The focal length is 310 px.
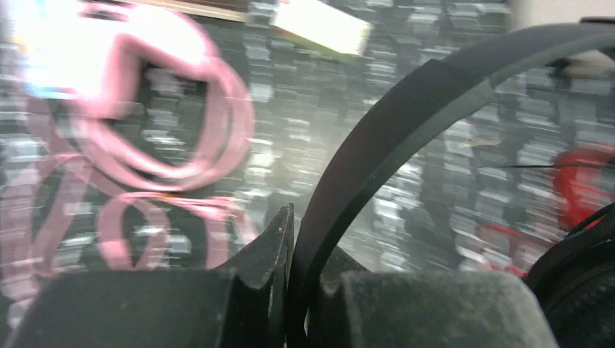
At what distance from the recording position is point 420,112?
6.4cm

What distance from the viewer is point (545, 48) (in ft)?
0.198

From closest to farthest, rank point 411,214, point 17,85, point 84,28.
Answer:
point 84,28 → point 17,85 → point 411,214

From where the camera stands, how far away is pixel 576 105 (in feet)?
1.969

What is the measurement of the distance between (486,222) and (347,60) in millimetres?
358

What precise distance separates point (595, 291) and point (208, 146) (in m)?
0.400

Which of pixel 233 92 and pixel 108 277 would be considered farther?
pixel 233 92

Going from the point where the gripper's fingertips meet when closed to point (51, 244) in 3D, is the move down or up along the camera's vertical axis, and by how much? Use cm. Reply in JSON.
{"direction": "down", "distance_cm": 6.4}

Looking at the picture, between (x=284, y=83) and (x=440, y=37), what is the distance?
0.963 feet

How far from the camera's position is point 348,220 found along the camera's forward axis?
0.070 metres

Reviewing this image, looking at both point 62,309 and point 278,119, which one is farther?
point 278,119

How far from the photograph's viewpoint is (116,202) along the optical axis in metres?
0.393

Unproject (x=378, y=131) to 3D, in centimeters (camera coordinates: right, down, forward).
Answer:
(1.8, -1.0, 7.2)

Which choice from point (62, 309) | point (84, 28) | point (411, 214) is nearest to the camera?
point (62, 309)

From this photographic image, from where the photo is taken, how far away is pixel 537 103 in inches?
22.79

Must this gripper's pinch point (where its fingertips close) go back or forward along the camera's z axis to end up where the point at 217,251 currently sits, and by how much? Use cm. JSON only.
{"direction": "forward", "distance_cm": 27.1}

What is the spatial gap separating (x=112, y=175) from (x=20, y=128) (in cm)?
11.7

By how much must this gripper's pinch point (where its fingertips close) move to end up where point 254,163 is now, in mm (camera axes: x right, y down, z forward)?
(-64, -37, 292)

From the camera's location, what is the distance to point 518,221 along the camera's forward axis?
0.548m

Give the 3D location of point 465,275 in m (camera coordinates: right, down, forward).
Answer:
(0.018, 0.011, 0.034)

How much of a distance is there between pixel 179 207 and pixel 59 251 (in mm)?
147

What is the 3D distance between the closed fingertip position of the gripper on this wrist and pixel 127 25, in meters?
0.307

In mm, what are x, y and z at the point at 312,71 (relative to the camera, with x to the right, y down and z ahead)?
(16, -159, 473)

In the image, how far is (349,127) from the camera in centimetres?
48.1

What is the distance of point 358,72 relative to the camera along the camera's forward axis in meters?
0.492

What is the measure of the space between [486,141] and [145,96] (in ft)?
1.794

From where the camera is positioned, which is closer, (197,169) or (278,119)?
(197,169)
